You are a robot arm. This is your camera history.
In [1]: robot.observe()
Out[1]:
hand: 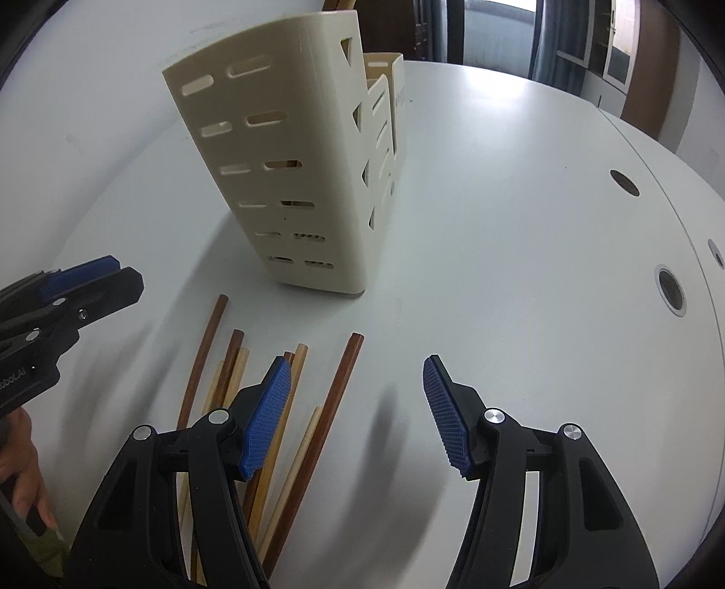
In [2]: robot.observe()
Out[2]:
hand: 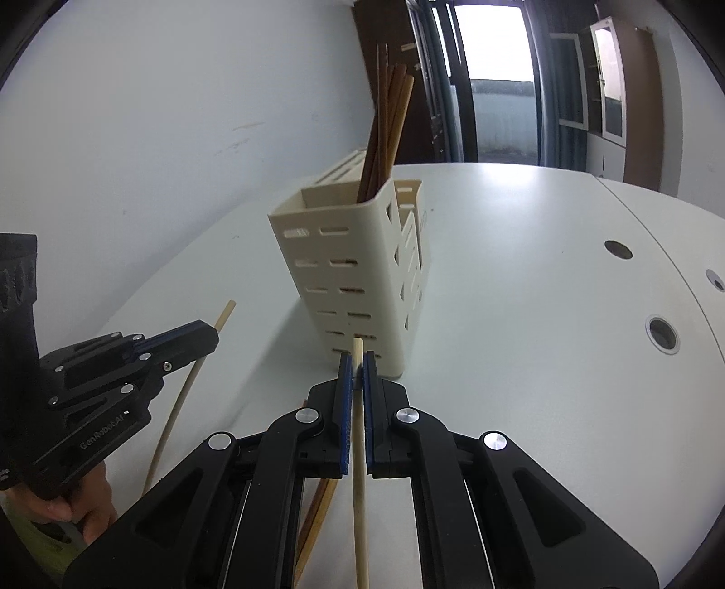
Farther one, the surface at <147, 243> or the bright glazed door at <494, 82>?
The bright glazed door at <494, 82> is the farther one.
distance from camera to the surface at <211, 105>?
The camera is 26.8 inches from the surface at <211, 105>.
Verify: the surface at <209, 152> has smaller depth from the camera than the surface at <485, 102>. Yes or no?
Yes
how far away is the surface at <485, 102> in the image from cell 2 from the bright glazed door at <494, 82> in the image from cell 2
That's roughly 10.9 inches.
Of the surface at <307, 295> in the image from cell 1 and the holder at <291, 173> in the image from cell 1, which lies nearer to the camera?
The holder at <291, 173> in the image from cell 1 is the nearer one.
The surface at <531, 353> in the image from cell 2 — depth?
Depth: 8.7 inches.
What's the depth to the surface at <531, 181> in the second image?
The camera is 21.3 inches from the surface at <531, 181> in the second image.
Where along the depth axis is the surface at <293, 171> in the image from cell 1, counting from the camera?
Roughly 4.1 inches.
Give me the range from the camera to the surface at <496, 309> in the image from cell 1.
About 6.5 inches.
